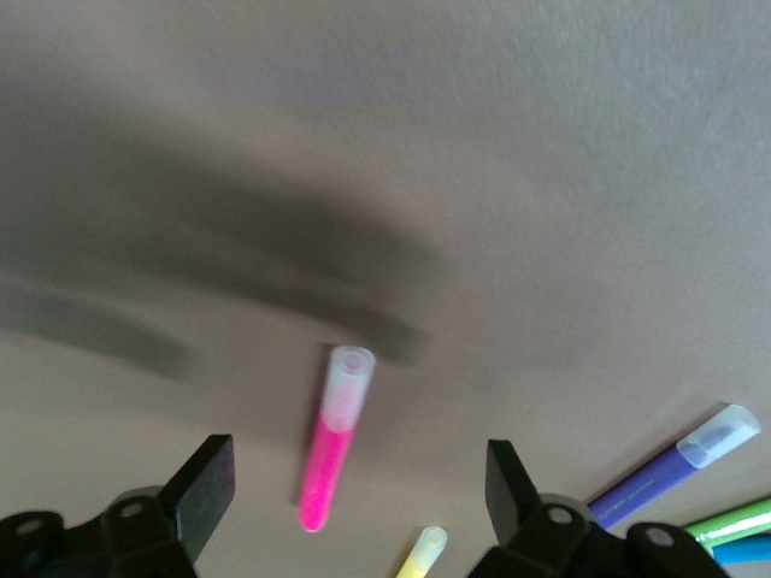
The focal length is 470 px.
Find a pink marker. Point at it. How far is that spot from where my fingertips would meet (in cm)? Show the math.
Where the fingertips would meet: pixel (359, 470), depth ≈ 16.4 cm
Pink marker: pixel (352, 364), depth ≈ 16.8 cm
Ahead = object depth − fingertip depth = 16.8 − 16.4 = 0.4 cm
Right of the fingertips ≈ -0.3 cm
Down from the fingertips ≈ -3.7 cm
Total distance = √(ahead² + right² + down²) = √(0.4² + (-0.3)² + (-3.7)²) = 3.7 cm
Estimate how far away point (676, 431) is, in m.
0.232
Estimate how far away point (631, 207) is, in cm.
13.9
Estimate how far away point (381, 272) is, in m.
0.149
